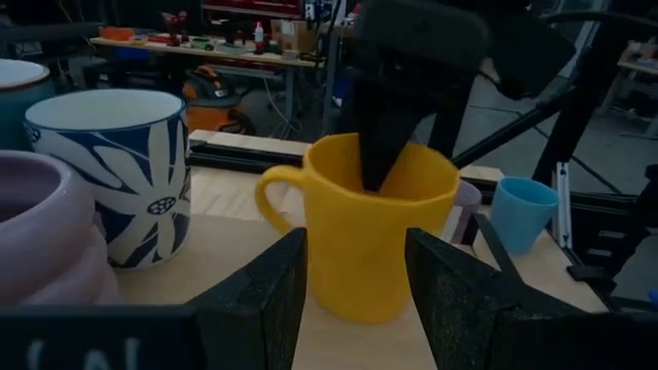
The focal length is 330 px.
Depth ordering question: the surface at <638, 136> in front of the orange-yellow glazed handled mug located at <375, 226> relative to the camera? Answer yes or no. No
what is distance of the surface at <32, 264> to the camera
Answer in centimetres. ~11.1 centimetres
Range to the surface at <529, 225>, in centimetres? ~49.7 centimetres
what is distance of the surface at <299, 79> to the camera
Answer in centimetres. ~328.9 centimetres
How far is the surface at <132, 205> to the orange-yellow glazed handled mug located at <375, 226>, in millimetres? ~146 millimetres
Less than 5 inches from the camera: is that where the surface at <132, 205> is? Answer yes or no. No
